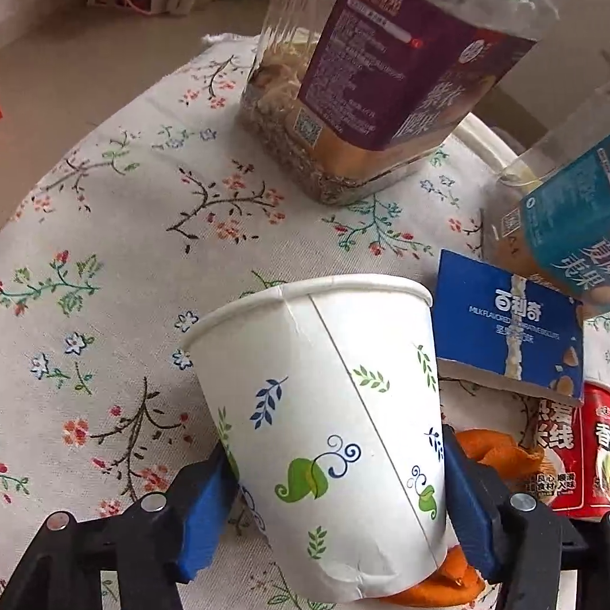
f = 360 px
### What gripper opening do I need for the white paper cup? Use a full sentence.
The white paper cup has a width of 58 mm.

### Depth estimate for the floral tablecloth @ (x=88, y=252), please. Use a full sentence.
Looking through the camera, the floral tablecloth is about 119 mm away.

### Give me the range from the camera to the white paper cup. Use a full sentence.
Along the camera's viewing axis, the white paper cup is 77 mm out.

